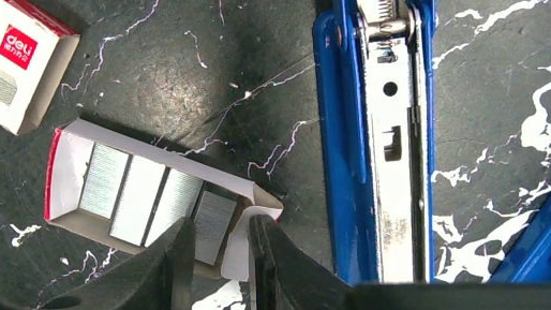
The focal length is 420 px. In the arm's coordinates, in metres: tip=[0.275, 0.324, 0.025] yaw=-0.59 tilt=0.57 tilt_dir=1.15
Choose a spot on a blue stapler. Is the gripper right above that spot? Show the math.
Blue stapler: at (374, 40)
Going straight down, the gripper lands at: (223, 218)
Gap right in the picture ≈ 0.044 m
Gap up in the picture ≈ 0.062 m
Picture right, in the arm's axes = (cos(yaw), sin(yaw)) = (cos(-0.59), sin(-0.59)) = (0.831, -0.556)
Picture up, in the arm's axes = (-sin(yaw), cos(yaw)) = (0.556, 0.831)
Move = gap right × picture right + gap up × picture up = 0.044 × (0.831, -0.556) + 0.062 × (0.556, 0.831) = (0.071, 0.027) m
New position = tip + move = (0.275, 0.324) + (0.071, 0.027) = (0.346, 0.351) m
Length of the move = √(0.071² + 0.027²) = 0.076 m
Lined up (within 0.02 m)? 0.076 ≥ 0.02, so no
